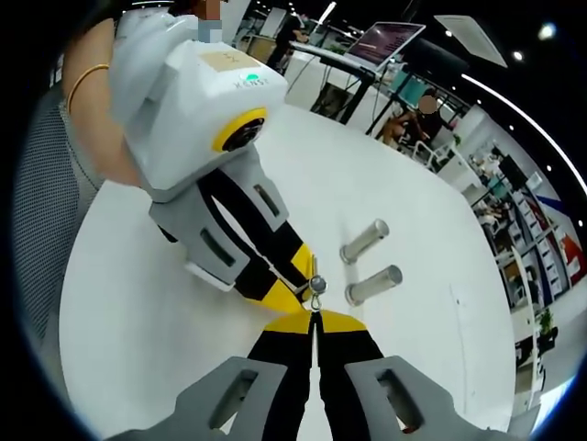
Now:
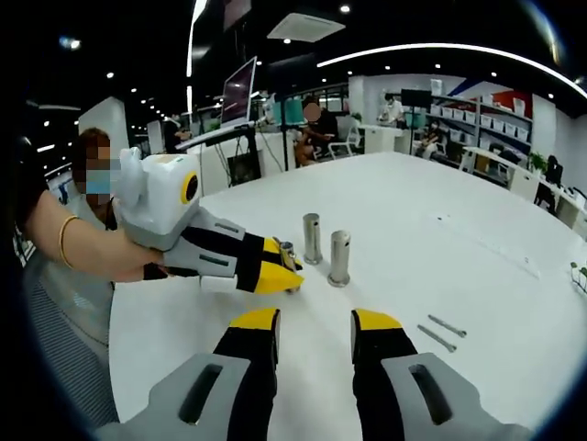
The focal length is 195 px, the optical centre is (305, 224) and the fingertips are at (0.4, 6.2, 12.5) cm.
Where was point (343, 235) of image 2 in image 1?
[398, 277]
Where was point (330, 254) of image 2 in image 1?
[371, 278]
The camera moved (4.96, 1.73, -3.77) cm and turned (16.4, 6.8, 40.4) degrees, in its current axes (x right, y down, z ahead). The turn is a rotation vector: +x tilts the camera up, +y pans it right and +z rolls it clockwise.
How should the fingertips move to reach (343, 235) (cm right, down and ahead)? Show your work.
In image 1: (398, 277)
Lens distortion: too large to triangulate
Depth: about 18.6 cm
Right of the camera = (x - centre x) * depth / focal length = (343 - 305) * 18.6 / 195 = 3.6 cm
Down from the camera = (y - centre y) * depth / focal length = (235 - 224) * 18.6 / 195 = 1.0 cm
From the fingertips = (right, down, depth) - fingertips = (3.6, 1.0, 18.6) - (0.4, 6.2, 12.5) = (3.2, -5.2, 6.1) cm
Would closing now pinch that exact spot? no
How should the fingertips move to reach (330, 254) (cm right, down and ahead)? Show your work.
In image 1: (371, 278)
Lens distortion: small
With the camera's turn undone = (371, 278) rotated by (-16.4, -6.8, -40.4) degrees = (391, 283)
Parallax in x = 391 - 330 = 61 px
Pixels from centre = 391 - 305 = 86 px
Depth = (focal length * move right - pixels from centre * move ahead) / parallax = (195 * 4.96 - 86 * (-3.77)) / 61 = (967.2 - (-324.22)) / 61 = 1291.42 / 61 = 21.2 cm
Right of the camera = (x - centre x) * depth / focal length = (330 - 305) * 21.2 / 195 = 2.7 cm
Down from the camera = (y - centre y) * depth / focal length = (254 - 224) * 21.2 / 195 = 3.3 cm
From the fingertips = (right, down, depth) - fingertips = (2.7, 3.3, 21.2) - (0.4, 6.2, 12.5) = (2.3, -2.9, 8.7) cm
Would closing now pinch that exact spot? no
